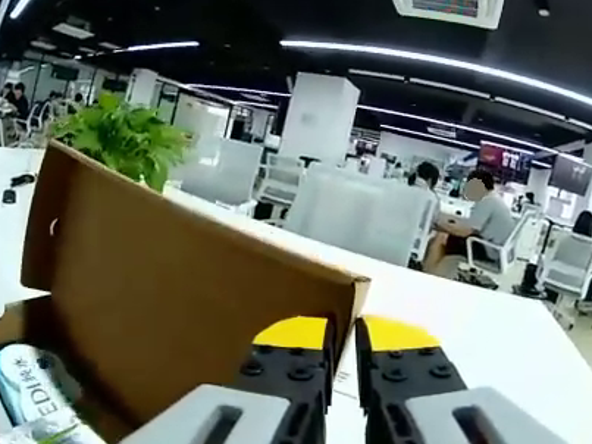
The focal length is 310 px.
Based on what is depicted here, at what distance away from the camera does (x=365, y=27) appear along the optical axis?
9.773 ft

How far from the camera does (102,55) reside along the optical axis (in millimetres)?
4509

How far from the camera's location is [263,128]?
5.056m

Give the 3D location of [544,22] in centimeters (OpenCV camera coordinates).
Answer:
(218.8, -171.0, 163.8)

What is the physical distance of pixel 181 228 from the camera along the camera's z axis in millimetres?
172

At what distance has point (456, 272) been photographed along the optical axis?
2349 mm

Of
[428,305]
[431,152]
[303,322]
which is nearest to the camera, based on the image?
[303,322]

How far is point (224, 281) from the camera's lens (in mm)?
162

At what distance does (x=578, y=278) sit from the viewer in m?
1.857

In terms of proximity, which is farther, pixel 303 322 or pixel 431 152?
pixel 431 152

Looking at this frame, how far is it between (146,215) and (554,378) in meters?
0.655

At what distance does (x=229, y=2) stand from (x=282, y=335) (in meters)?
4.018

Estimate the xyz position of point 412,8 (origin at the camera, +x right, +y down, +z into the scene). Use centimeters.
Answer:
(101.5, -191.5, 215.5)

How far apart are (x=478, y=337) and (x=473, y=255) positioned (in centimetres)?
204.8

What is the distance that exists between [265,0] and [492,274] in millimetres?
3645

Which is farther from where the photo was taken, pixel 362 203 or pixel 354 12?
pixel 354 12

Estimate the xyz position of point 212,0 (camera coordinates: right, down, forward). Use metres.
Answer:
(-1.133, -2.641, 2.990)

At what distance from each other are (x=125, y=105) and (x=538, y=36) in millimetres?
3339

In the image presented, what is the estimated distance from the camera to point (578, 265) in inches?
73.33

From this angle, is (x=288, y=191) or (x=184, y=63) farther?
(x=184, y=63)

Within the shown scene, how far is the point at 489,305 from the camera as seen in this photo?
694mm

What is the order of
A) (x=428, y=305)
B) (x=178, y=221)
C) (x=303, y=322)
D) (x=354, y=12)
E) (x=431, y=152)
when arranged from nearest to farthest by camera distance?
(x=303, y=322), (x=178, y=221), (x=428, y=305), (x=354, y=12), (x=431, y=152)

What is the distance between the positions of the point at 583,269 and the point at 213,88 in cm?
579.0
